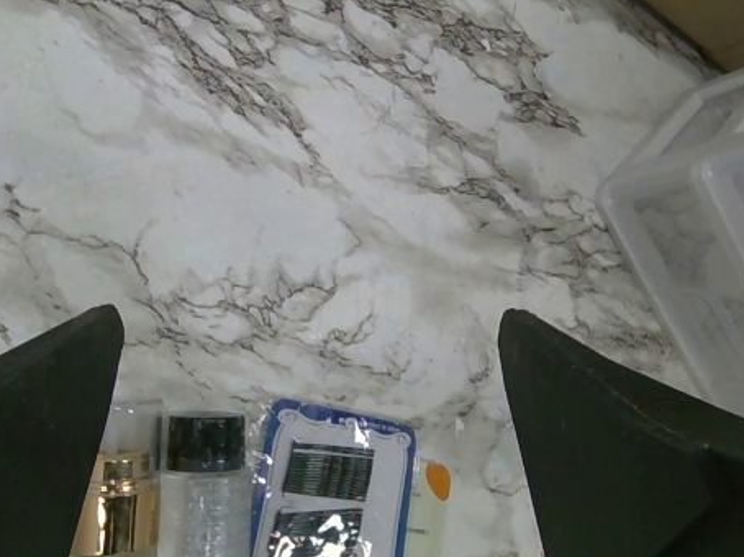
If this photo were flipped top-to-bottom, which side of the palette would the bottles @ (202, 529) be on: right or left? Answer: Left.
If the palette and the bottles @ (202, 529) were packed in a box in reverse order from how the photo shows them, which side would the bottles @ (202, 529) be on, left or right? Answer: Right.
